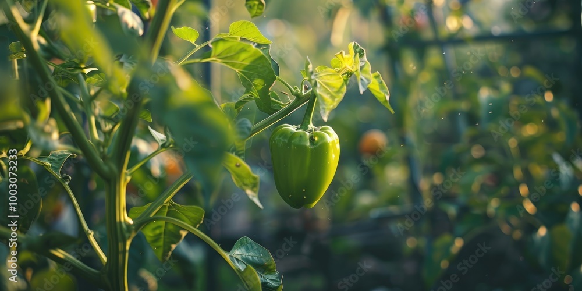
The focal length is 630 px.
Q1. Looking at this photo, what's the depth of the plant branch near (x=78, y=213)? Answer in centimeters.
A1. approximately 68.7 centimeters

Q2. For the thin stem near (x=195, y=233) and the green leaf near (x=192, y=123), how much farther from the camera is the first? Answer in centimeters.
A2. approximately 17.3 centimeters

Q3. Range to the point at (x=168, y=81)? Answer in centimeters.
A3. approximately 49.1 centimeters

